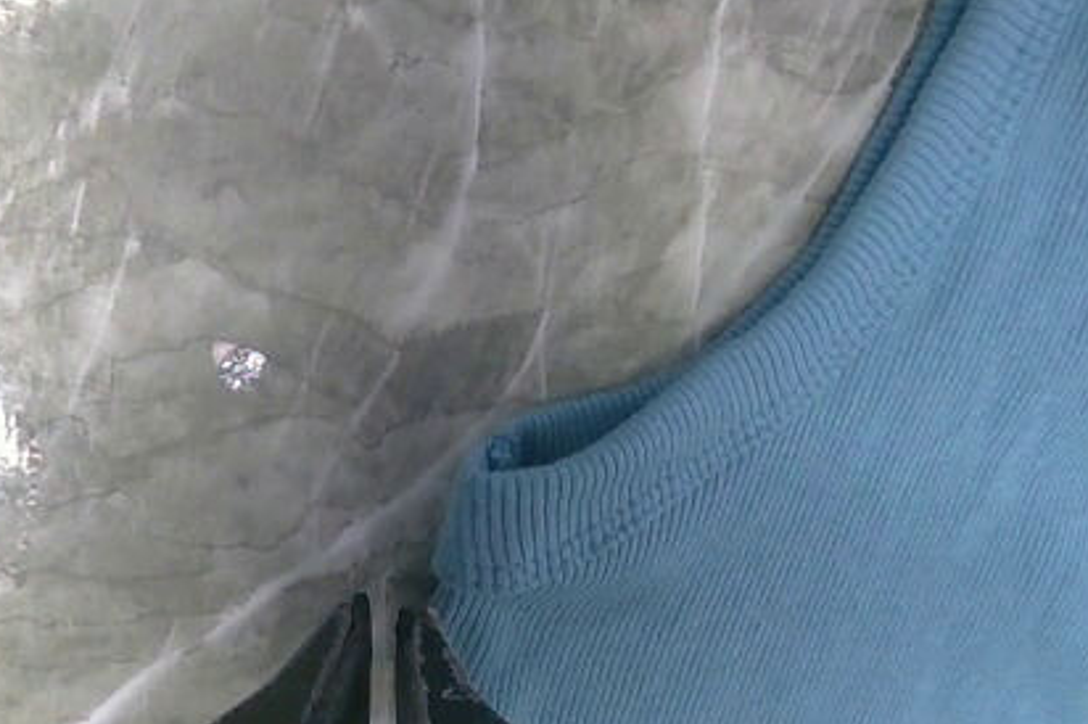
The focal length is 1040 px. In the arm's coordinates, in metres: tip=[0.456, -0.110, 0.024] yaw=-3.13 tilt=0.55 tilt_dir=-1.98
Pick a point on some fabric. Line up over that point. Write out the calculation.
Fabric: at (912, 564)
Going straight down, the gripper lands at: (370, 598)
Gap right in the image ≈ 0.096 m
Gap up in the image ≈ -0.003 m
Image right, in the arm's axes = (cos(yaw), sin(yaw)) = (cos(-3.13), sin(-3.13)) = (-1.000, -0.012)
Image up, in the arm's axes = (-sin(yaw), cos(yaw)) = (0.012, -1.000)
Move = gap right × image right + gap up × image up = 0.096 × (-1.000, -0.012) + (-0.003) × (0.012, -1.000) = (-0.096, 0.002) m
Target = tip + move = (0.456, -0.110) + (-0.096, 0.002) = (0.360, -0.108) m
Distance to move = √((-0.096)² + 0.002²) = 0.096 m
Lined up to begin with (within 0.02 m)? 0.096 ≥ 0.02, so no
